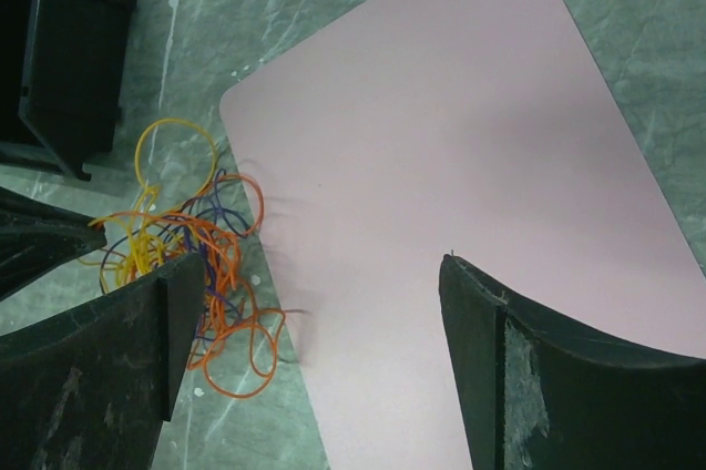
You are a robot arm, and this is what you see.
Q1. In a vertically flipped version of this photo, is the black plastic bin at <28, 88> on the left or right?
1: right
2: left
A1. 2

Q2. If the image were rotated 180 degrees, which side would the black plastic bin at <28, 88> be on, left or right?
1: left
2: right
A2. 2

